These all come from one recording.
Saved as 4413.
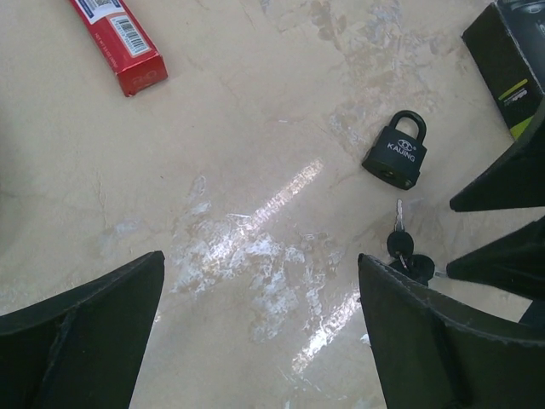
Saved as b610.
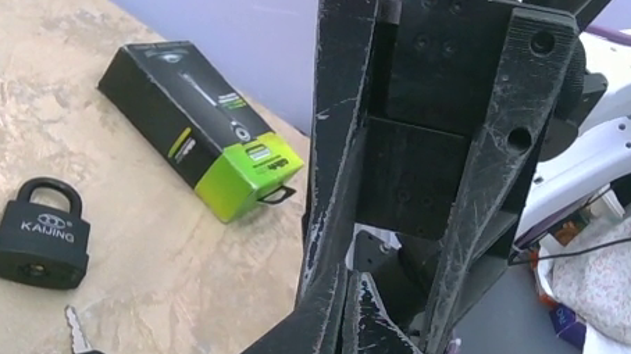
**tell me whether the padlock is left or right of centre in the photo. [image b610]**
left

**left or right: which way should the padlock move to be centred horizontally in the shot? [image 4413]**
left

